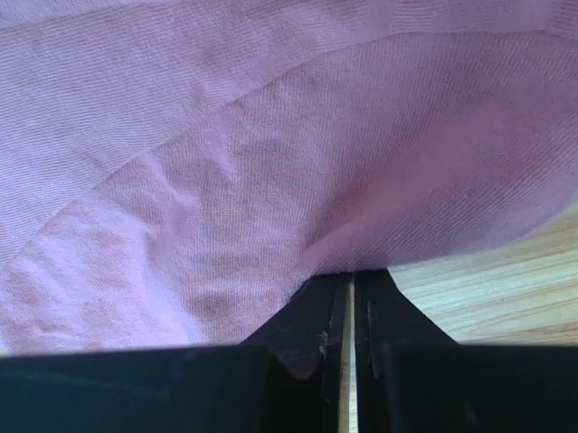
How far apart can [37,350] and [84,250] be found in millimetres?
56

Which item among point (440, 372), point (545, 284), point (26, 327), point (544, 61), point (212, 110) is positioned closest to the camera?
point (440, 372)

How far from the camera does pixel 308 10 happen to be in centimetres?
10.1

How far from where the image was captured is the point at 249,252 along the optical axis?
0.151 metres

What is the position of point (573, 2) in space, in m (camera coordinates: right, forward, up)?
(0.052, 0.086, 0.039)

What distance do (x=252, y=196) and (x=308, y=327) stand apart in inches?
2.13

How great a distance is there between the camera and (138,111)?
0.125m

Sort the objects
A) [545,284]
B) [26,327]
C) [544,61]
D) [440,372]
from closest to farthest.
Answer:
[440,372], [544,61], [545,284], [26,327]

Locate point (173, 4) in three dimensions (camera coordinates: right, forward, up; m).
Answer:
(-0.023, 0.106, 0.043)

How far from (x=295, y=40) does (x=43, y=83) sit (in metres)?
0.061

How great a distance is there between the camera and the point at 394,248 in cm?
13.2

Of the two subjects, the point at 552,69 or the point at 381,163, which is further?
the point at 381,163

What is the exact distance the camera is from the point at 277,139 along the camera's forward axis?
12.3 cm

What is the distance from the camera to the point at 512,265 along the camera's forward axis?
0.458 ft

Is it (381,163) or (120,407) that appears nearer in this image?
(120,407)

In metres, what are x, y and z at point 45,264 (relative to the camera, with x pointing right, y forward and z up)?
(-0.074, 0.168, -0.015)

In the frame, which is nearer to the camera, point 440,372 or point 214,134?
point 440,372

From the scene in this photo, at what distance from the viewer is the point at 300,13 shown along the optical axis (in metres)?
0.101

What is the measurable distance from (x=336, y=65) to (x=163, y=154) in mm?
51

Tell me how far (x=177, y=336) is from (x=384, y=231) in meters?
0.091

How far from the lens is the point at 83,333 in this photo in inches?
7.49

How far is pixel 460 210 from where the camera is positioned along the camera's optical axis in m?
0.122

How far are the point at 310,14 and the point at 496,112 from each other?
0.045 m
